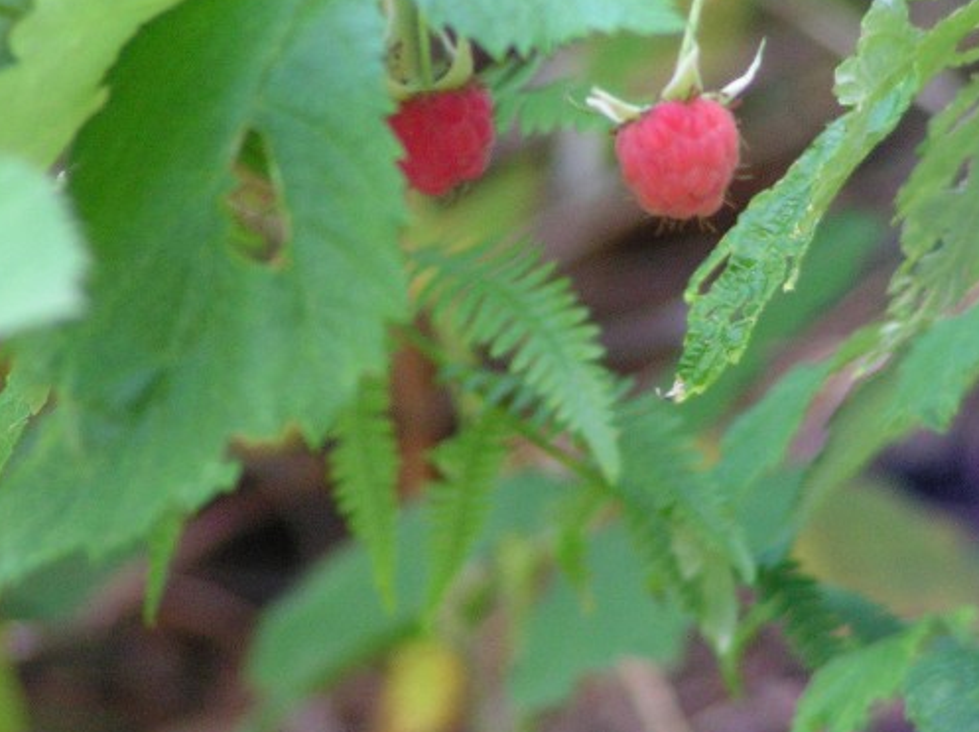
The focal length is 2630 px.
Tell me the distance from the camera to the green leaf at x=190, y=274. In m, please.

0.266 meters

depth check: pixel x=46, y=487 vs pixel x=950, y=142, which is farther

pixel x=950, y=142

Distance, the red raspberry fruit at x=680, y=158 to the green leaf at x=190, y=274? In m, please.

0.075 meters

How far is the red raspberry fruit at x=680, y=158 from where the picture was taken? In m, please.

0.318 meters

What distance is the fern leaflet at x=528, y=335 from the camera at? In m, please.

0.321 meters

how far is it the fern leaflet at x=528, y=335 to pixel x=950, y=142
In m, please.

0.066 meters

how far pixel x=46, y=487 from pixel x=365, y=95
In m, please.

0.051 meters

